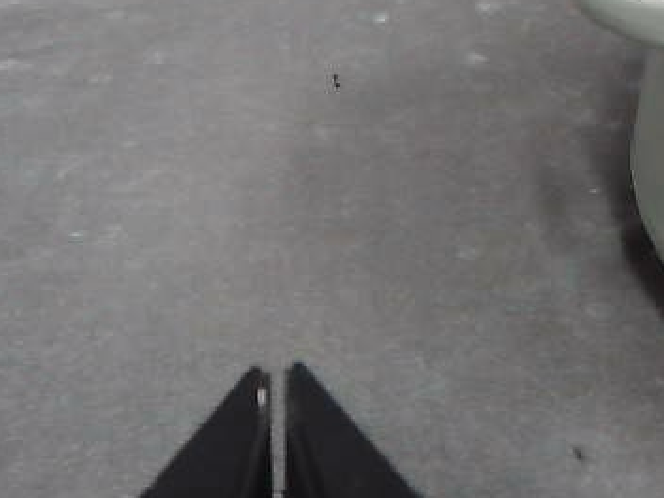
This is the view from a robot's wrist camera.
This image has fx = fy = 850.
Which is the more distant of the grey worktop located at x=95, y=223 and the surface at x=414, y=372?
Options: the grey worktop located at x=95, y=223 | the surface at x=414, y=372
the grey worktop located at x=95, y=223

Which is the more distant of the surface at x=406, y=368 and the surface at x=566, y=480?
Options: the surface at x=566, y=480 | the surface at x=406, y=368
the surface at x=406, y=368

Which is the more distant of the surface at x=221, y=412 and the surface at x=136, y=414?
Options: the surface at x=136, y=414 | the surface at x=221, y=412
the surface at x=136, y=414

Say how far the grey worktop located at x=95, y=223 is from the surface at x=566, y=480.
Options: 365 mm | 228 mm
228 mm

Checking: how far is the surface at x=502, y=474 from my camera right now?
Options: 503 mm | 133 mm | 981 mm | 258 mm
258 mm

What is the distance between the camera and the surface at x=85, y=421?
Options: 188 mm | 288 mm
288 mm

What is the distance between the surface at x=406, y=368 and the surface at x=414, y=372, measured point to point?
3 mm

